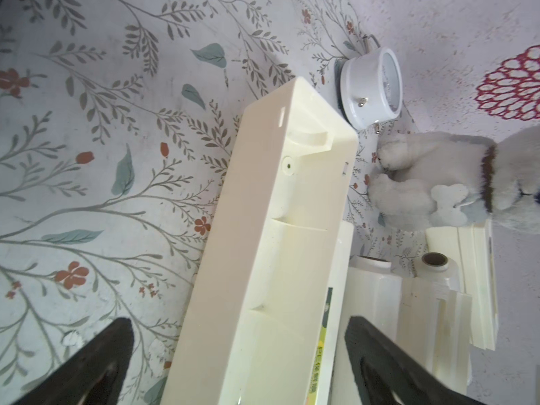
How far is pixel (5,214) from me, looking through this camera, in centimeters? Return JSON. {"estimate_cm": 10.6}
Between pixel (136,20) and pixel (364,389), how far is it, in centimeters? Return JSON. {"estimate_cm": 23.0}
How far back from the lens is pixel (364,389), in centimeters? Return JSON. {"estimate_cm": 8.8}
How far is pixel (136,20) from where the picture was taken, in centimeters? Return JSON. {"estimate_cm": 14.6}
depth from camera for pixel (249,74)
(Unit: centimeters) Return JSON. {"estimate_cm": 20.8}
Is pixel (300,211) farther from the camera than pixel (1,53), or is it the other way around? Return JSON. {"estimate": "pixel (300,211)"}
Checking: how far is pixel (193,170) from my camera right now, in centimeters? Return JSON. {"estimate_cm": 17.5}
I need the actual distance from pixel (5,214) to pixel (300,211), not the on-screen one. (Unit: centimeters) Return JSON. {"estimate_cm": 21.5}
